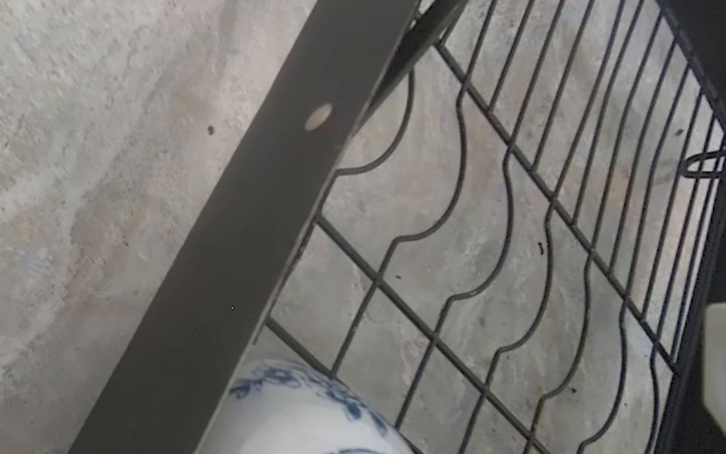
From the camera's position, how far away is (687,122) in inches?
19.11

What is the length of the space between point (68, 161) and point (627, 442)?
0.340 m

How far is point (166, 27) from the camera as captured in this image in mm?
206

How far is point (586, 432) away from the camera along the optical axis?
371mm

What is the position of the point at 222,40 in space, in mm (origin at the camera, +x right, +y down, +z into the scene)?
(-49, -61, 223)

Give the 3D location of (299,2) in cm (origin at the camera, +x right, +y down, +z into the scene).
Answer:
(-2.6, -7.8, 25.2)

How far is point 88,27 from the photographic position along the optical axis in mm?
184

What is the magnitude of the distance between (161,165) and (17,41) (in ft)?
0.185

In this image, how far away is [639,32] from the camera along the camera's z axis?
450 mm

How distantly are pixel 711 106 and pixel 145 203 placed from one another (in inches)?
14.67

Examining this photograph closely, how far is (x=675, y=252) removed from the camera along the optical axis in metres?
0.455

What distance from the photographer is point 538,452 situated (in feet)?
1.091

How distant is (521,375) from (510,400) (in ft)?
0.045

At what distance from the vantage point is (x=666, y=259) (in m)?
0.449

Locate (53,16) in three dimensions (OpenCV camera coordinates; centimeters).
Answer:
(-9.1, -6.0, 17.6)

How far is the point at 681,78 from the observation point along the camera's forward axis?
0.477 metres
